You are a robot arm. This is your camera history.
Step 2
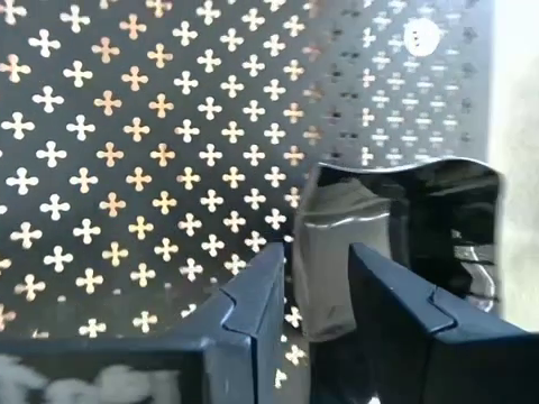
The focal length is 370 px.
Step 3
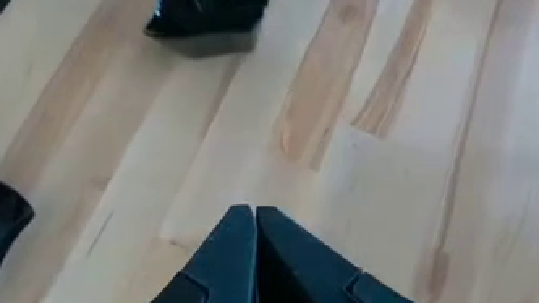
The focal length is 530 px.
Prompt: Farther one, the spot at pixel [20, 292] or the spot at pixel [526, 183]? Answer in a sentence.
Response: Checking the spot at pixel [20, 292] against the spot at pixel [526, 183], the farther from the camera turns out to be the spot at pixel [526, 183].

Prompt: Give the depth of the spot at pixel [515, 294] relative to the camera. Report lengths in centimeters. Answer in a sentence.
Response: From where the picture was taken, the spot at pixel [515, 294] is about 39.4cm away.

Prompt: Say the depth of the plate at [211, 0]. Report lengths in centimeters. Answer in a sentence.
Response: The depth of the plate at [211, 0] is 39.4cm.

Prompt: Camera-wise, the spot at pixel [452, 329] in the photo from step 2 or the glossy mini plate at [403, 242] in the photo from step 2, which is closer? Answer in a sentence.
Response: Weighing the spot at pixel [452, 329] in the photo from step 2 against the glossy mini plate at [403, 242] in the photo from step 2 for camera distance, the nearer is the spot at pixel [452, 329] in the photo from step 2.

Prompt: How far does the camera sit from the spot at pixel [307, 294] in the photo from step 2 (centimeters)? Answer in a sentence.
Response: From the lens, the spot at pixel [307, 294] in the photo from step 2 is about 14.7cm away.

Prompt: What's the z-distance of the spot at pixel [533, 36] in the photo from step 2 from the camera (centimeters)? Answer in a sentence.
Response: The distance from the camera to the spot at pixel [533, 36] in the photo from step 2 is 156.0cm.

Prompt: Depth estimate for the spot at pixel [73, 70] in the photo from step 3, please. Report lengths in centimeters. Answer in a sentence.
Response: In camera coordinates, the spot at pixel [73, 70] in the photo from step 3 has a depth of 38.7cm.

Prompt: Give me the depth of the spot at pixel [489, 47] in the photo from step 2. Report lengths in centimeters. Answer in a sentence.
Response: The image puts the spot at pixel [489, 47] in the photo from step 2 at a depth of 16.9cm.

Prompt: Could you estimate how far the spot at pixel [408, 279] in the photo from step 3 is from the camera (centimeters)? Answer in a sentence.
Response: The range from the camera to the spot at pixel [408, 279] in the photo from step 3 is 38.1cm.

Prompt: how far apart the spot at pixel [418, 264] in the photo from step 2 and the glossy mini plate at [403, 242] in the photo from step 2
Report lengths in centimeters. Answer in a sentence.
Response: The 3D distance between the spot at pixel [418, 264] in the photo from step 2 and the glossy mini plate at [403, 242] in the photo from step 2 comes to 1.2cm.

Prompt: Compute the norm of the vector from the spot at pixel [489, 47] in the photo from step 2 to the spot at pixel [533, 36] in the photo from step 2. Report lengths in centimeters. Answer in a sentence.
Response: The 3D distance between the spot at pixel [489, 47] in the photo from step 2 and the spot at pixel [533, 36] in the photo from step 2 comes to 188.2cm.

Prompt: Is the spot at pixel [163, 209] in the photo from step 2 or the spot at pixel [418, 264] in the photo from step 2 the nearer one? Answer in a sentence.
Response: Of the spot at pixel [163, 209] in the photo from step 2 and the spot at pixel [418, 264] in the photo from step 2, the one in front from the camera's view is the spot at pixel [163, 209] in the photo from step 2.

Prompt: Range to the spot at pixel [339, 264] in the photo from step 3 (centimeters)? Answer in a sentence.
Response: The distance between the lens and the spot at pixel [339, 264] in the photo from step 3 is 7.9cm.

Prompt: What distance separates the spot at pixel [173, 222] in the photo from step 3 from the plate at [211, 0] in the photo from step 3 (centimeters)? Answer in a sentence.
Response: From the spot at pixel [173, 222] in the photo from step 3 to the plate at [211, 0] in the photo from step 3 it is 16.8cm.

